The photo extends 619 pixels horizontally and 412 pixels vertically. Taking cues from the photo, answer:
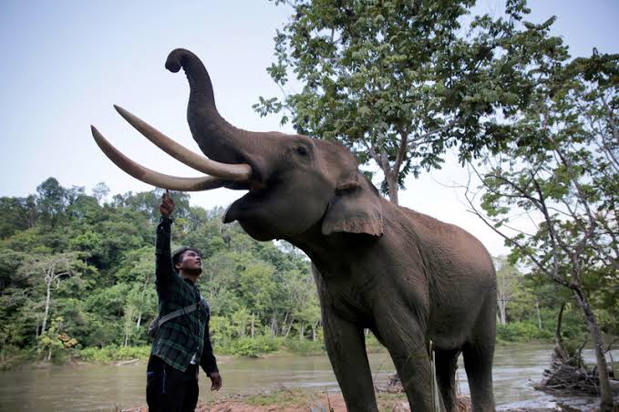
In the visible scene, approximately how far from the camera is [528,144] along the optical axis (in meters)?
7.83

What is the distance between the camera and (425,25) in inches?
302

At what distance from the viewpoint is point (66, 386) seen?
15.8 meters

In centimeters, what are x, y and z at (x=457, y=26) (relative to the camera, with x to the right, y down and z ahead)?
(247, -300, 759)

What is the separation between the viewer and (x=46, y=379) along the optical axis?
19219 mm

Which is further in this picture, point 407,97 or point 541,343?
point 541,343

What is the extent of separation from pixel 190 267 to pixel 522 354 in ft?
84.1

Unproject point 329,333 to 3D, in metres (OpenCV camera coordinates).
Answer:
(0.10, 0.66, 2.34)

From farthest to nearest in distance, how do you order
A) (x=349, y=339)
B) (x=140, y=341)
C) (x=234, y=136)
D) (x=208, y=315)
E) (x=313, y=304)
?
(x=313, y=304)
(x=140, y=341)
(x=208, y=315)
(x=349, y=339)
(x=234, y=136)

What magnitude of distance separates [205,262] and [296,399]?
40.4m

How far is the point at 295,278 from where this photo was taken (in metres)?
49.3

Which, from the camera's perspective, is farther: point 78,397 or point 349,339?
point 78,397

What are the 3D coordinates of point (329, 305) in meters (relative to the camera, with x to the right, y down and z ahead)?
(0.10, 0.51, 2.33)

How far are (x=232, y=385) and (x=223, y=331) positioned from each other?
25.1 m

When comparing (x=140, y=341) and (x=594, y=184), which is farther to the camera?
(x=140, y=341)

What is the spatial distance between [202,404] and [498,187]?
765cm

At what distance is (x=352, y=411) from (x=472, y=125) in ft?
21.6

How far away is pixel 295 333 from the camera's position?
4706cm

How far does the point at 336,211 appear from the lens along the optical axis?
2.06 meters

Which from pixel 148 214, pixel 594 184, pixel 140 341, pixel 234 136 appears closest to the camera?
pixel 234 136

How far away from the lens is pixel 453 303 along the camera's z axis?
246cm

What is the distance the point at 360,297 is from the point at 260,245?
5607 cm

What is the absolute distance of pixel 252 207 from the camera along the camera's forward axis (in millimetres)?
1880
